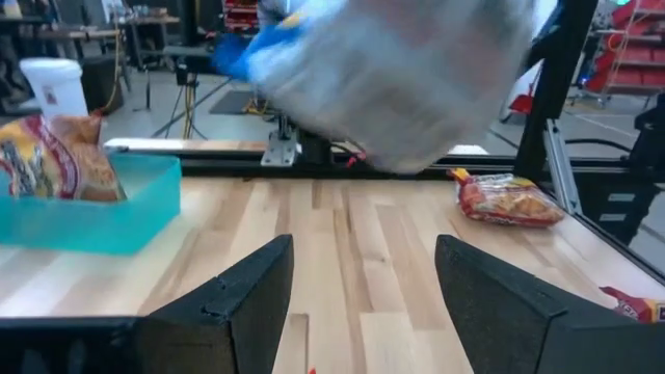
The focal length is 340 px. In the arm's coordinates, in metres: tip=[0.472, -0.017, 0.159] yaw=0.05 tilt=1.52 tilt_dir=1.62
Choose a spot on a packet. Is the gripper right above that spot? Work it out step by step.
Packet: at (502, 198)
Going straight down, the gripper lands: below the image
Gap right in the image ≈ 0.203 m
Gap up in the image ≈ 0.291 m
Image right, in the arm's axes = (cos(yaw), sin(yaw)) = (cos(0.05), sin(0.05)) = (0.999, 0.050)
Image up, in the arm's axes = (-sin(yaw), cos(yaw)) = (-0.050, 0.999)
Move = gap right × image right + gap up × image up = 0.203 × (0.999, 0.050) + 0.291 × (-0.050, 0.999) = (0.188, 0.301) m
New position = tip + move = (0.472, -0.017) + (0.188, 0.301) = (0.660, 0.284) m
Length of the move = √(0.188² + 0.301²) = 0.355 m
Lined up (within 0.02 m)? 0.355 ≥ 0.02, so no
